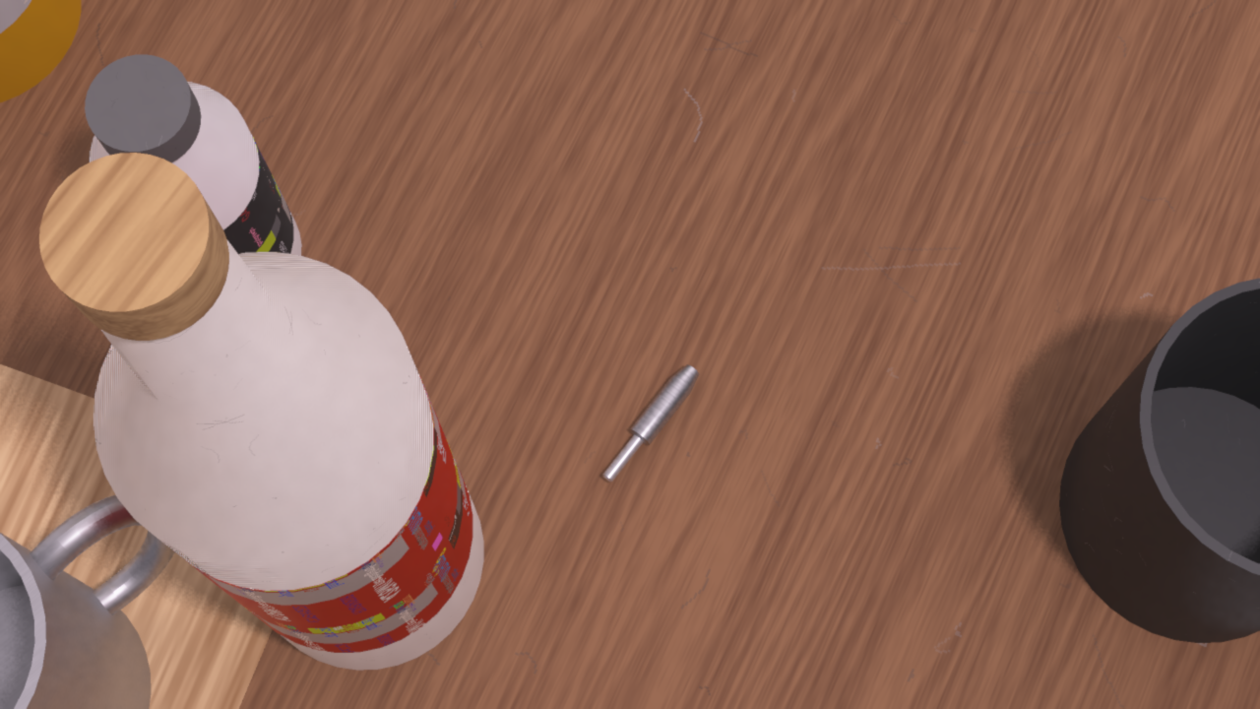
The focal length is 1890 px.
the camera and the plug at (x=655, y=417) more than 1300 millimeters apart?
[A] No
[B] Yes
[A]
the bottle at (x=265, y=420) further from lens than the mug at (x=74, y=618)
[A] No
[B] Yes
[A]
What depth does the camera see pixel (x=108, y=511) at?
[A] 159 millimeters
[B] 291 millimeters
[C] 533 millimeters
[C]
What is the depth value of pixel (x=145, y=87)?
[A] 1008 millimeters
[B] 537 millimeters
[B]
